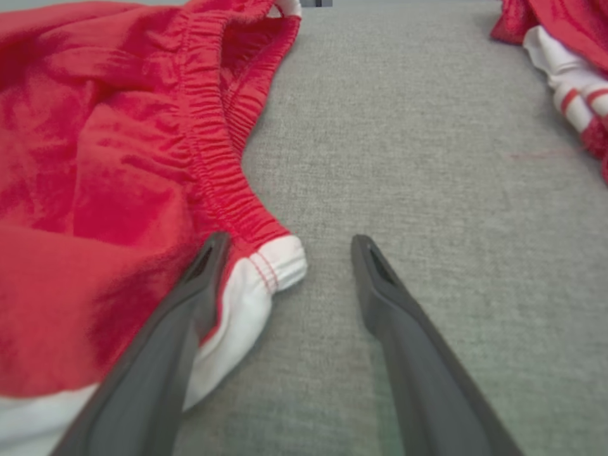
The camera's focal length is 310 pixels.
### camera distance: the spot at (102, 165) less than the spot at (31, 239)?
No

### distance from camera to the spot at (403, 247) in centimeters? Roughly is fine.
11

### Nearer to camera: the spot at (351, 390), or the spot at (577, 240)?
spot at (351, 390)

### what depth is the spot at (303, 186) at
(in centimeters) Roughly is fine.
12

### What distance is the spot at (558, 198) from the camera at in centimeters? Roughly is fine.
11

